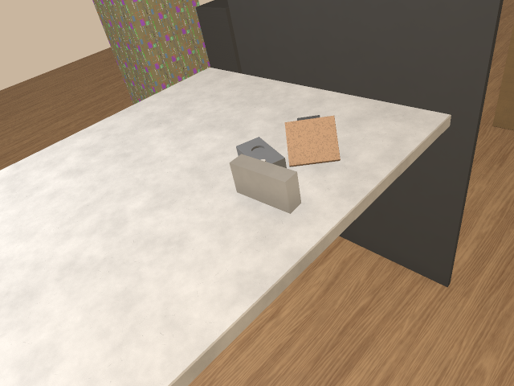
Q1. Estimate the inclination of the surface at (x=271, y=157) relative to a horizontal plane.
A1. 0 deg

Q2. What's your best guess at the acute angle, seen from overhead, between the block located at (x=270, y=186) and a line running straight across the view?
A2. 41 deg

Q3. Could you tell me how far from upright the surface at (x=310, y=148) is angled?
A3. 50 deg

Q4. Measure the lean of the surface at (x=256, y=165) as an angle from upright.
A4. 90 deg

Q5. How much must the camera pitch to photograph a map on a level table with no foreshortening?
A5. 53 deg

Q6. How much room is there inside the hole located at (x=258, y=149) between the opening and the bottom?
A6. 0.2 inches

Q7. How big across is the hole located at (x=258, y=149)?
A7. 1.1 inches

